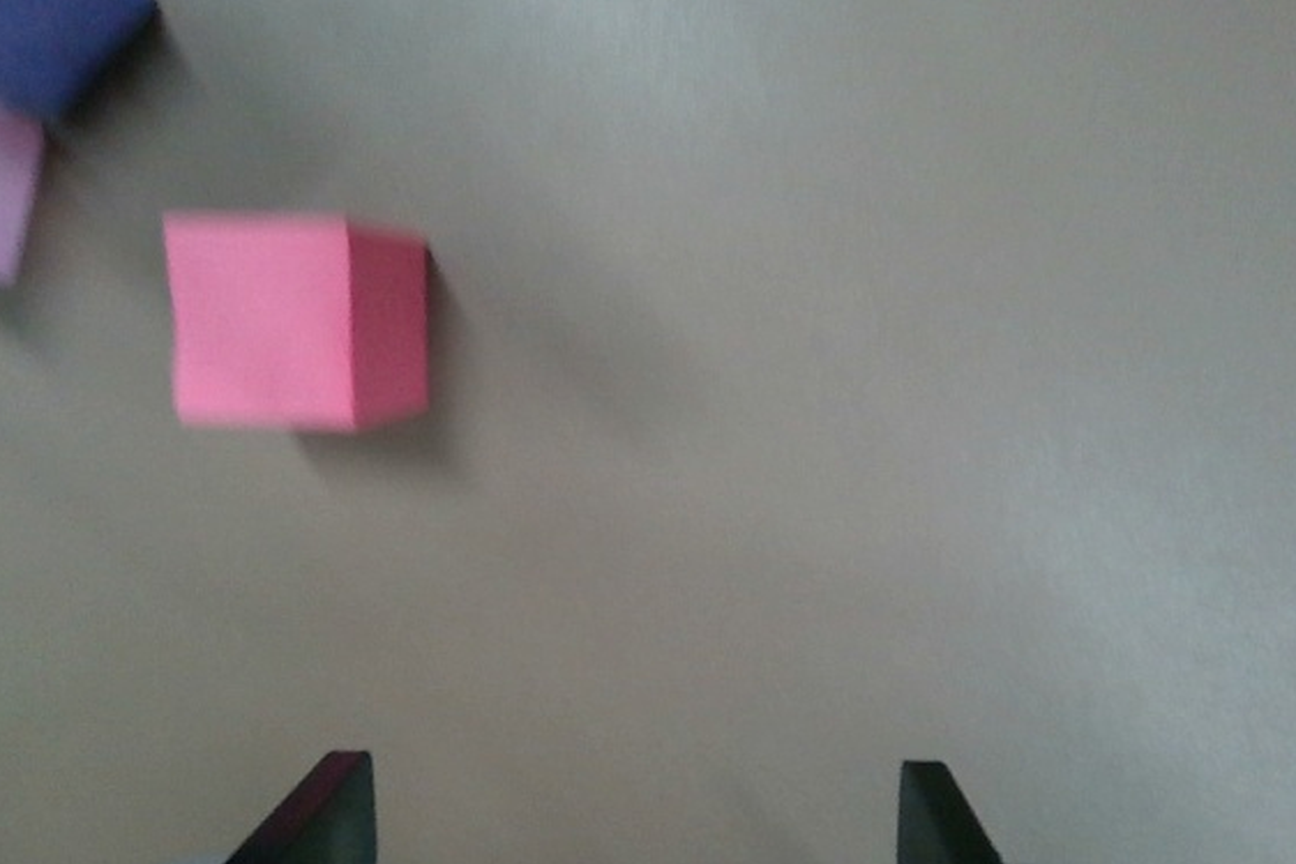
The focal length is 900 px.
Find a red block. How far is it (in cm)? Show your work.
Pixel: (298, 321)
Opposite edges: (174, 322), (427, 322)
Span in pixels = 427 - 174 = 253 px
Real span ≈ 7.9 cm
Distance from the camera = focal length × real span / span in pixels = 900 × 7.9 / 253 = 28.1 cm
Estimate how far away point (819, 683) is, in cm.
33.3
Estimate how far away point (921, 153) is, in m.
0.298
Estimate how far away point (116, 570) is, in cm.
35.7
